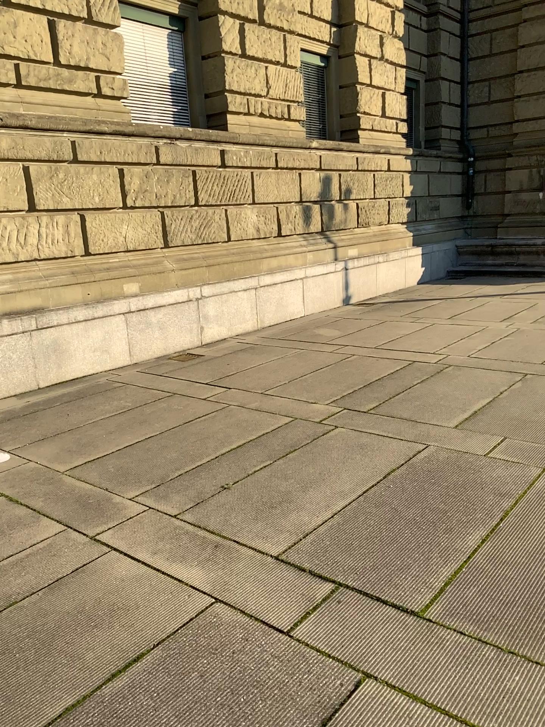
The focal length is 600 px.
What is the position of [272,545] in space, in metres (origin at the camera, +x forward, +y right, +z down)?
(3.01, 0.01, 0.95)

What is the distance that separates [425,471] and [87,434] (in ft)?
8.51

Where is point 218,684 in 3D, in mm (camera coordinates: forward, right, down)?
(2111, -185, 1155)

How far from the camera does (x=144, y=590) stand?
8.71ft

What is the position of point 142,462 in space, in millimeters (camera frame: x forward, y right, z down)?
(4117, -886, 735)

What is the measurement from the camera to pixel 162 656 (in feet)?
7.41

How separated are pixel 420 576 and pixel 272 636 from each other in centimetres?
76

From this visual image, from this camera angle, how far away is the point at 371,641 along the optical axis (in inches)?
83.3

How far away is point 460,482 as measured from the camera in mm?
3531

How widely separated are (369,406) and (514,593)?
8.47 ft

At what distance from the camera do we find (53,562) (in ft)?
9.68

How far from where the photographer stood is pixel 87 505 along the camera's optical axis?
11.6 ft

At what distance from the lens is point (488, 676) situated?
196 cm

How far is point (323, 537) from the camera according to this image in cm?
305

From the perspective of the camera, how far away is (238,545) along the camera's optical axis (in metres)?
3.01

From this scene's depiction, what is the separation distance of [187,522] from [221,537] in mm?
262

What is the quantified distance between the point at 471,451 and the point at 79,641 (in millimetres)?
2675
